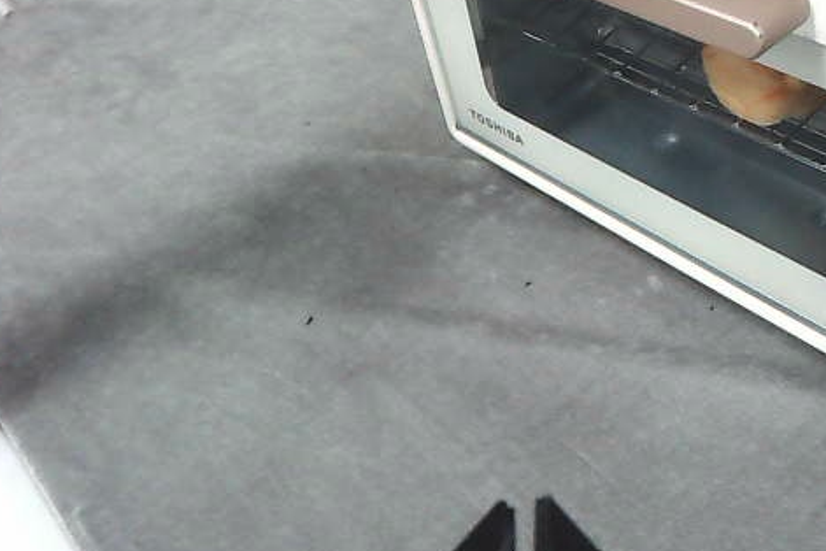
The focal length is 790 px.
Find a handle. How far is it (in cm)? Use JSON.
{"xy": [723, 9], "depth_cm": 23.9}
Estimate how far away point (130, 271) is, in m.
0.486
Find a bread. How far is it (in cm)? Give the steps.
Pixel: (761, 93)
Edge pixels: (707, 74), (810, 113)
Apparent span = sqrt((810 - 707)^2 + (113 - 74)^2) = 110 px
True span ≈ 4.6 cm
Distance from the camera = focal length * true span / apparent span = 790 * 4.6 / 110 = 33.0 cm
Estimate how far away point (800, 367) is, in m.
0.382
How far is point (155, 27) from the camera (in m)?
0.644
